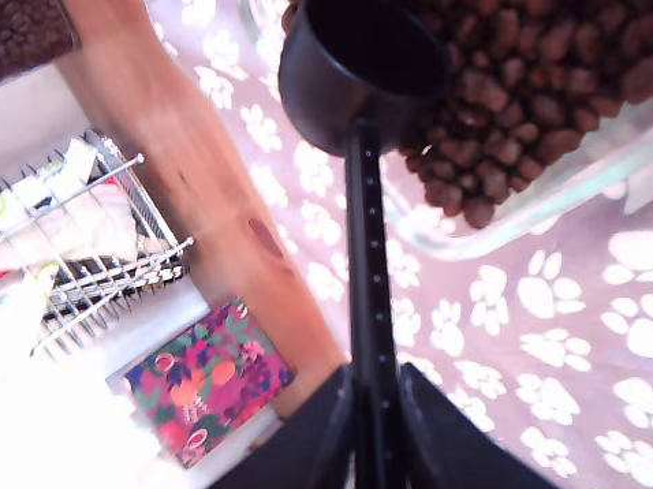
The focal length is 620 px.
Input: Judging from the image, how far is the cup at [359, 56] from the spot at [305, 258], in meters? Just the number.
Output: 0.249
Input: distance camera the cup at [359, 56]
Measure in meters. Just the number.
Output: 0.175
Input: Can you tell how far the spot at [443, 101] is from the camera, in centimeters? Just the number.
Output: 16.8
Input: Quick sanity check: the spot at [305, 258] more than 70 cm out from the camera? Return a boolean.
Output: False
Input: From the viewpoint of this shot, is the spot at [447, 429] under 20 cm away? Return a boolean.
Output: True
